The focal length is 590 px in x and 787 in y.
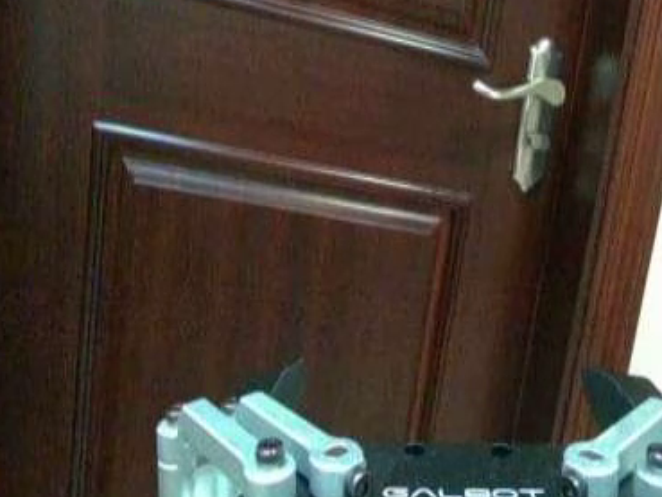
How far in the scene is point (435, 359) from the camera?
80.0cm

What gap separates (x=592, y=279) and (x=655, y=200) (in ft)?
0.330

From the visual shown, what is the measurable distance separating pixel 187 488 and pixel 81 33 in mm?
607

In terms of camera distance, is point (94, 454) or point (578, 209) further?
point (94, 454)

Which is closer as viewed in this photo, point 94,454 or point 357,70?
point 357,70

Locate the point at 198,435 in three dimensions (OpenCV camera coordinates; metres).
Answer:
(-0.035, 0.038, 0.171)

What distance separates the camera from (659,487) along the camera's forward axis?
0.127 metres

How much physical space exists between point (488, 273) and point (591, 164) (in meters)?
0.175

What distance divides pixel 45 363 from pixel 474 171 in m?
0.552

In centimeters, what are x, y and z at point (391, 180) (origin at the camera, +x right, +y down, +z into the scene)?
(7.9, -6.5, 74.2)

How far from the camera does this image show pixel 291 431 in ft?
0.517

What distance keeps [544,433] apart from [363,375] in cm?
24.3

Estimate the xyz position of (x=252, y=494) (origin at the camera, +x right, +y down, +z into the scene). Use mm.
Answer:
(-18, 43, 145)

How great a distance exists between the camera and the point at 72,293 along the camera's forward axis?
749 mm

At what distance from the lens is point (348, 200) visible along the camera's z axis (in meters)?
0.744

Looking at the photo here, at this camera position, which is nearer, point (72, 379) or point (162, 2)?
point (162, 2)

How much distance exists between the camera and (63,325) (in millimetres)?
757

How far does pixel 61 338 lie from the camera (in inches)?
29.94

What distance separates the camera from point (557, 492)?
0.140 meters

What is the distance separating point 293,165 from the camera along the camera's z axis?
28.77 inches

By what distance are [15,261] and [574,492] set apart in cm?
73.1
